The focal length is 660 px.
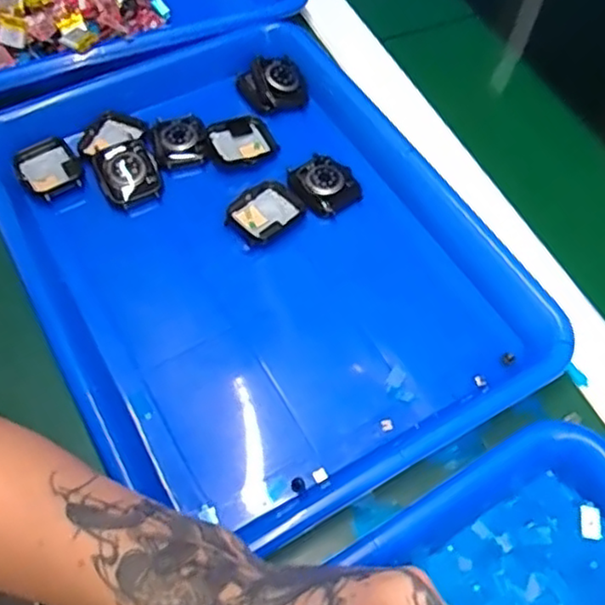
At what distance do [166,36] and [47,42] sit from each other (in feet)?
0.292

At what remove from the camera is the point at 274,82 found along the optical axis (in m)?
0.469

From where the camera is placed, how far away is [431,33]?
96.7cm

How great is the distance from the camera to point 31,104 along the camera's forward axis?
17.77 inches

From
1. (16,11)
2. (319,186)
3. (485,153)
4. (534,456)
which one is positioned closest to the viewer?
(534,456)

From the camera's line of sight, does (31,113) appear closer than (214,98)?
Yes

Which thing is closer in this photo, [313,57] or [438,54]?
[313,57]

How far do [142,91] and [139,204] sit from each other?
0.094m

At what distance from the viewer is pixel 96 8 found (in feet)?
1.592

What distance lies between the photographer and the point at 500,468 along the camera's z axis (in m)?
0.327

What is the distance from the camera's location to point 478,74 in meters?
1.029

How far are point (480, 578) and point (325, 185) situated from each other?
0.246 metres

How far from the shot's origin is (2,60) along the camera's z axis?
19.04 inches

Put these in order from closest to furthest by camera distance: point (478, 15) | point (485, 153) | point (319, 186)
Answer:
point (319, 186)
point (478, 15)
point (485, 153)

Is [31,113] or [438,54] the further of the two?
[438,54]

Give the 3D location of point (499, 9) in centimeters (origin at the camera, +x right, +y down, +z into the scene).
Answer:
(28.2, -41.9, 94.8)

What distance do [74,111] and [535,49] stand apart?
2.561 ft

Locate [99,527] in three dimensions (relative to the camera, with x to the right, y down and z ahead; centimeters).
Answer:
(-7.8, 8.6, 25.5)

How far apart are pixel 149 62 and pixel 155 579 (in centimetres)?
35.9

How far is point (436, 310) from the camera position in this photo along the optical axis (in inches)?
15.79

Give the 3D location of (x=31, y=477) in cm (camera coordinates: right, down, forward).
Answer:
(-11.3, 7.3, 27.7)

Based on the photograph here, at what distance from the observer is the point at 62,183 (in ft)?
1.423

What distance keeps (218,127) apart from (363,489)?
0.261m
